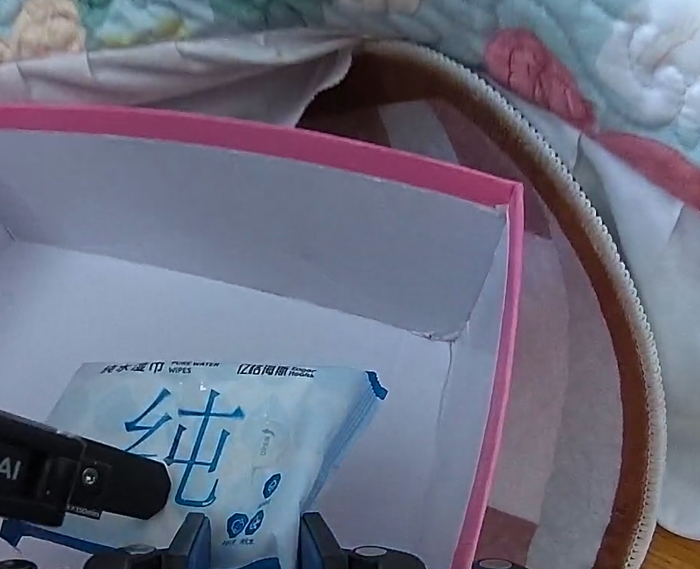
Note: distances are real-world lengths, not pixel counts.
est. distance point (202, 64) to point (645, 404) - 25 centimetres
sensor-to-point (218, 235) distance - 27 centimetres
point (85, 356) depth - 27 centimetres
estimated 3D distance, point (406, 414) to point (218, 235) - 12 centimetres
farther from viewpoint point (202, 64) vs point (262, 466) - point (202, 64)
